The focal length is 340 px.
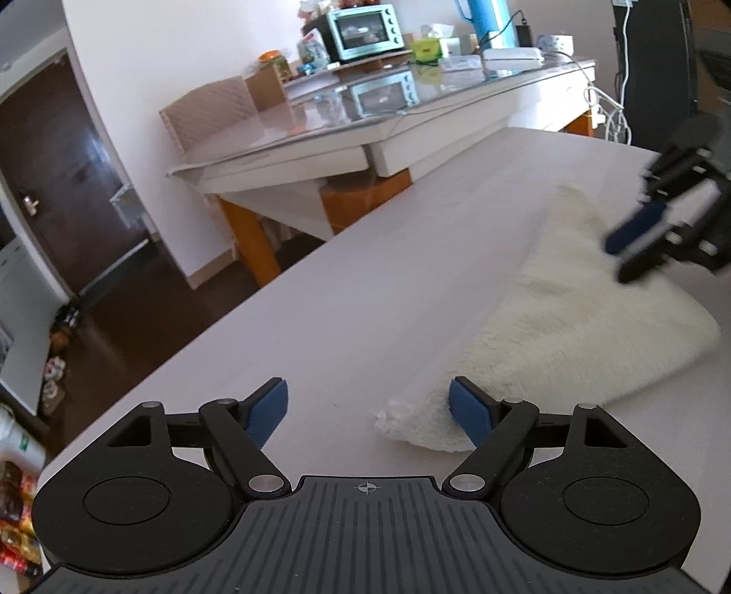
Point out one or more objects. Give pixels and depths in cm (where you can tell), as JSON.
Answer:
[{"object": "cream fluffy towel", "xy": [562, 329], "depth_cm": 17.0}, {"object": "white table", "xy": [365, 292], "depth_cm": 26.1}, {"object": "blue kettle", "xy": [486, 18]}, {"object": "glass-topped desk", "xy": [411, 123]}, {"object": "toaster oven", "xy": [365, 30], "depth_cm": 140.8}]

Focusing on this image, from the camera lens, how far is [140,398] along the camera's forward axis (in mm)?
238

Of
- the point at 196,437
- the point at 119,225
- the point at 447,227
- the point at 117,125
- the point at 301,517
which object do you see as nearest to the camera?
the point at 301,517

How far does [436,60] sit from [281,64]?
945 millimetres

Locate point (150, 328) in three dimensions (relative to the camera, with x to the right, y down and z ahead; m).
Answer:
(-1.176, 0.145, 1.593)

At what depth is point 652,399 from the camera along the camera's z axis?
0.416 feet

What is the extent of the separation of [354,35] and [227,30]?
0.671 m

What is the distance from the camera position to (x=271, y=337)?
0.253 meters

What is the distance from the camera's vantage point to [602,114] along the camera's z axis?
0.831 m

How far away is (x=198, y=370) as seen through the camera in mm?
245

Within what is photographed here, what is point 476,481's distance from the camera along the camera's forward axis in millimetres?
60

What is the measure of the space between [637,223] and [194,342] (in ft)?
1.183

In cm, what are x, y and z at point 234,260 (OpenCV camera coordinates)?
(-74.9, -23.7, 183.4)

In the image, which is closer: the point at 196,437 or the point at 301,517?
the point at 301,517

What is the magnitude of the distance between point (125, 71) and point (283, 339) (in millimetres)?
1729

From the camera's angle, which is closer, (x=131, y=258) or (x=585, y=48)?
(x=585, y=48)

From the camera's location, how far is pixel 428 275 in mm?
256

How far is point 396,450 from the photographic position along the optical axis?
159 millimetres
